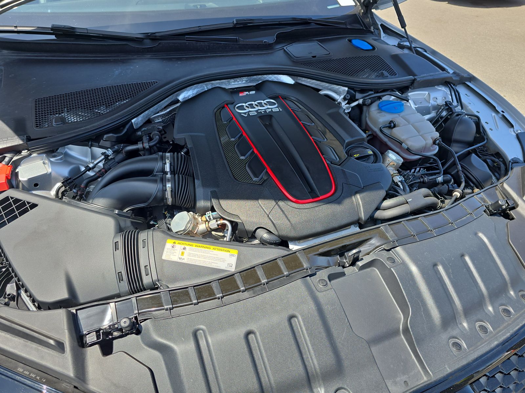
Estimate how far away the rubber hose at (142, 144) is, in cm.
101.6
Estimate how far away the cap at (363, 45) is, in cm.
133.5
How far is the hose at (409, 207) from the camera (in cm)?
85.9
